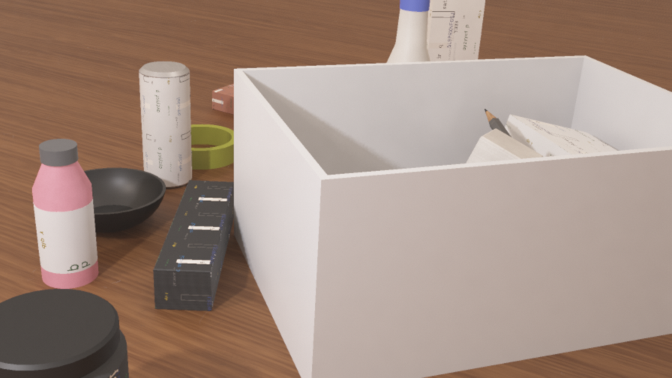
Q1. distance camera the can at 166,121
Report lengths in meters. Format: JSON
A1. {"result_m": 0.841}

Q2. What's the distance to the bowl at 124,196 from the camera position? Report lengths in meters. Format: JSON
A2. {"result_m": 0.830}

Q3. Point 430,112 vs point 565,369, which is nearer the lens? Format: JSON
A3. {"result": "point 565,369"}

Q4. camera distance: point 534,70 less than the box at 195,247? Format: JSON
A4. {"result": false}

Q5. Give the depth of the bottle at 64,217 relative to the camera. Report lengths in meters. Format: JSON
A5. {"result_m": 0.651}

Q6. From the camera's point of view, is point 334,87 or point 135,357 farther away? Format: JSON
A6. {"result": "point 334,87"}

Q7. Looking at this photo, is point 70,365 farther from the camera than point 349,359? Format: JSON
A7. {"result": false}

